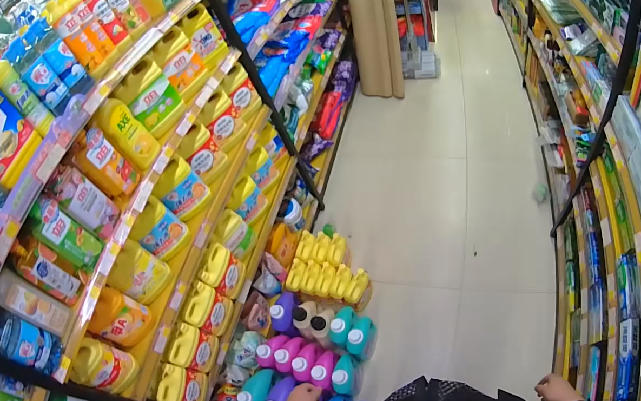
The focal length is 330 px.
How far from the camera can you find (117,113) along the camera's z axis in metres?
0.686

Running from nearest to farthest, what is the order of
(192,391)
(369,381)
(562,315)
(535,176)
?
(192,391), (562,315), (369,381), (535,176)

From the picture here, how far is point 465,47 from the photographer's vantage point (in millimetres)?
2184

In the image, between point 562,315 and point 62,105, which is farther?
point 562,315

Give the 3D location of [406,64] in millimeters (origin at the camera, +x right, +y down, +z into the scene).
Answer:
(610, -947, 2150)

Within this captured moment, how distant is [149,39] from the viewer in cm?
70.5

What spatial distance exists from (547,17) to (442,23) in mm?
1471

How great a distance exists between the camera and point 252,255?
1271 millimetres

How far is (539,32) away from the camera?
1345 millimetres

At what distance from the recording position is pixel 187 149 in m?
0.970

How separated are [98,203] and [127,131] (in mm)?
192

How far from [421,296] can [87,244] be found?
1.291 metres

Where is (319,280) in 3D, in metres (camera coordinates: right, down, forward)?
(-0.003, 0.348, 1.428)

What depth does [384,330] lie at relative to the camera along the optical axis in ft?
4.498

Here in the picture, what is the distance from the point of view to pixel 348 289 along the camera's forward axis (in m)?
1.360

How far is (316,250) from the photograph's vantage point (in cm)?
151.0

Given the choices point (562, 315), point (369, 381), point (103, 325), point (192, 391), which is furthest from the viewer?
point (369, 381)

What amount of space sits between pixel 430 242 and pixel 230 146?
99.2cm

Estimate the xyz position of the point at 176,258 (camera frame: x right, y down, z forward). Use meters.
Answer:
(-0.426, 0.176, 0.920)

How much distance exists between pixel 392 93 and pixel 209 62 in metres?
1.491

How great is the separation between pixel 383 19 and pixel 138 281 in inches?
76.10

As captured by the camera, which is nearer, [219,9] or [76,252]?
[76,252]
